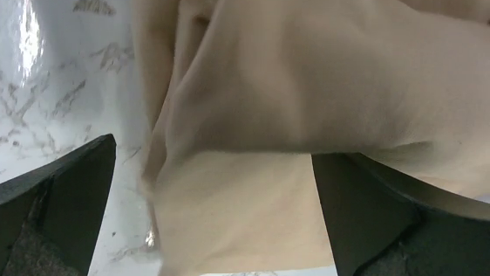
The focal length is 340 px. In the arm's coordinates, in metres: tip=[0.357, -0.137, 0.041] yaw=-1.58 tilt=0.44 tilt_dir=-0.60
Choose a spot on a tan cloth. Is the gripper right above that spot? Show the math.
Tan cloth: at (275, 59)
Going straight down, the gripper lands at: (212, 142)
Error right in the image: about 0.018 m
Error up in the image: about 0.045 m
Image right, in the arm's axes = (cos(yaw), sin(yaw)) = (cos(-1.58), sin(-1.58)) = (-0.009, -1.000)
Image up, in the arm's axes = (-sin(yaw), cos(yaw)) = (1.000, -0.009)
Move = error right * image right + error up * image up = 0.018 * (-0.009, -1.000) + 0.045 * (1.000, -0.009) = (0.045, -0.018) m
New position = tip + move = (0.357, -0.137) + (0.045, -0.018) = (0.402, -0.155) m
Length of the move = sqrt(0.045^2 + (-0.018)^2) = 0.048 m
Lined up (within 0.02 m)? 0.048 >= 0.02, so no
